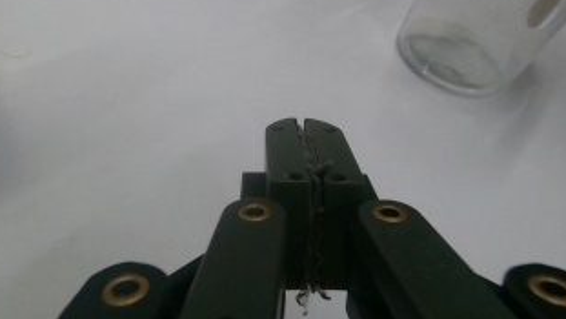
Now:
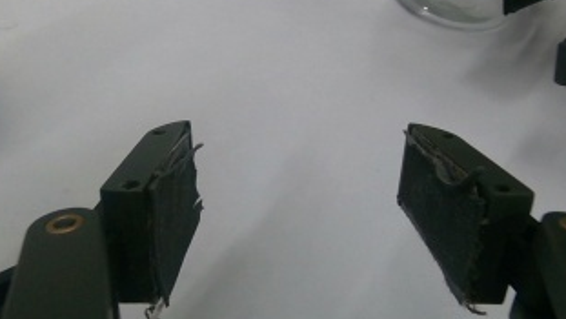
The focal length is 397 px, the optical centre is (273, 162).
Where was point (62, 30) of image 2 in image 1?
[75, 63]
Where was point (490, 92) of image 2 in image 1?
[486, 160]
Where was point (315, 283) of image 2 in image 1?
out of view
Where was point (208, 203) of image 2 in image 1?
hidden
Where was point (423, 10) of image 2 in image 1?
[424, 69]
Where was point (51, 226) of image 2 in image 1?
on the gripper
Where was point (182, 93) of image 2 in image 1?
[193, 141]
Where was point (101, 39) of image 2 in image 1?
[113, 76]
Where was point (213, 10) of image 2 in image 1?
[226, 54]
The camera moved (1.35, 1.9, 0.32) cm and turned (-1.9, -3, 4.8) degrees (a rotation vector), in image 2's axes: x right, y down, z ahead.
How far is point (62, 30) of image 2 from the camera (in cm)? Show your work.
Same point in image 1: (75, 63)
Lens distortion: small
Corrected for the turn = (75, 63) rotated by (1.9, 3, -4.8) degrees = (91, 67)
Disparity in y = 67 − 30 = 37 px
Pixels from centre = 67 − 162 = -95 px
Depth = (focal length × move down − pixels from centre × move ahead) ÷ disparity = (397 × 1.9 − (-95) × 0.32) ÷ 37 = (754.3 − (-30.4)) ÷ 37 = 784.7 ÷ 37 = 21.2 cm
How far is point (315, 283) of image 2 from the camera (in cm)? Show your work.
Same point in image 1: out of view, so can't triangulate
Estimated depth ≈ 14.0 cm
